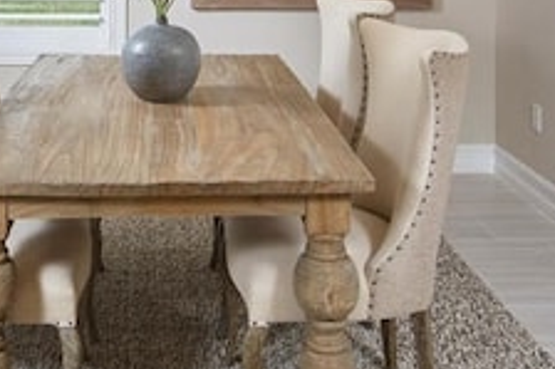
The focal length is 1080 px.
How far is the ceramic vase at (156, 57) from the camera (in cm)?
300.6
